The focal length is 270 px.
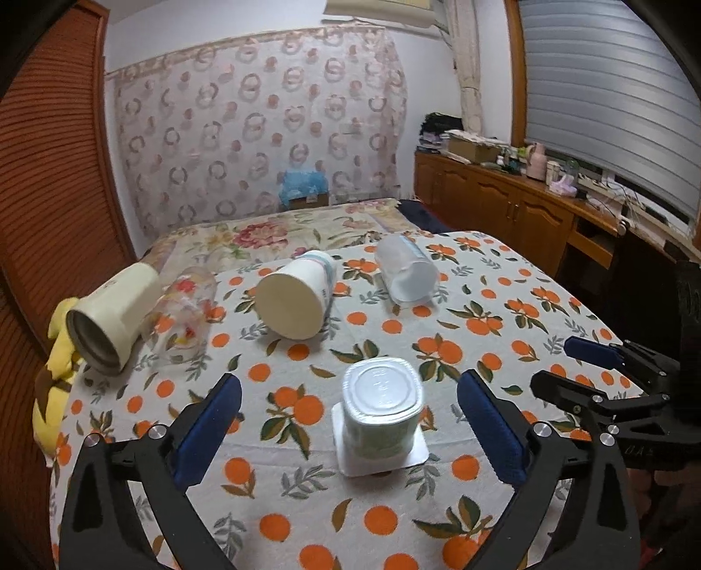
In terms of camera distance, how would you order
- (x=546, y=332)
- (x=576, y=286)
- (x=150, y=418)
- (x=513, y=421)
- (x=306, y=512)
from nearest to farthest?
(x=513, y=421) → (x=306, y=512) → (x=150, y=418) → (x=546, y=332) → (x=576, y=286)

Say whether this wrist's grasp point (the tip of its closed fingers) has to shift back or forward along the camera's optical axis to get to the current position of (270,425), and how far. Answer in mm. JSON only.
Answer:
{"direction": "forward", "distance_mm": 53}

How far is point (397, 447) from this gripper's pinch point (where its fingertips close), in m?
0.066

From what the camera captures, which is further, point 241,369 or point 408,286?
point 408,286

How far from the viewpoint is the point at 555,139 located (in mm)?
1153

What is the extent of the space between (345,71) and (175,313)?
2179 millimetres

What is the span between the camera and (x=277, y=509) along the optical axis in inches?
5.13

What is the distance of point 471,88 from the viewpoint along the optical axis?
1468 mm

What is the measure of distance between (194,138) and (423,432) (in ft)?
7.225

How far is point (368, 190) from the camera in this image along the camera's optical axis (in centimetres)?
210.7

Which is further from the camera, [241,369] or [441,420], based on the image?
[241,369]

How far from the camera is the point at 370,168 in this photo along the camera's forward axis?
2.016 metres

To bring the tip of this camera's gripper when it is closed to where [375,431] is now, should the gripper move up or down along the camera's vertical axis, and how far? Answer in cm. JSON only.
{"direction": "down", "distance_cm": 3.5}

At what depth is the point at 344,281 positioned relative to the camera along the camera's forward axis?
0.339 meters

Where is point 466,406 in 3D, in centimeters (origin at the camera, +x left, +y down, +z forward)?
(-4.9, 4.6, 10.0)

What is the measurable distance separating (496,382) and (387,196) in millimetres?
2164

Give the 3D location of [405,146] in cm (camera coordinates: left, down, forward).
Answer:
(-47.6, -129.5, 201.4)

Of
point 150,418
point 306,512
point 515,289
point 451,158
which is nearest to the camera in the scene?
point 306,512

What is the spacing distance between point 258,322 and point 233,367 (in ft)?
0.207

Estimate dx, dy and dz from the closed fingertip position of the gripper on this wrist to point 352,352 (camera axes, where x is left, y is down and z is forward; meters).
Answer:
(-0.002, 0.015, 0.113)

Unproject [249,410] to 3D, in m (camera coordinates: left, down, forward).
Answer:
(0.081, 0.090, 0.193)

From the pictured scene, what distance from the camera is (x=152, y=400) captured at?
19.0 cm

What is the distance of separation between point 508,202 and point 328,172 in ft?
4.460

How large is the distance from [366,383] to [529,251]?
1473mm

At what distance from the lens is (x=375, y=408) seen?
13.2 centimetres

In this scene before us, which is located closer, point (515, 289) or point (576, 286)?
point (515, 289)

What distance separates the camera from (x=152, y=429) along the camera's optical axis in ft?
0.200
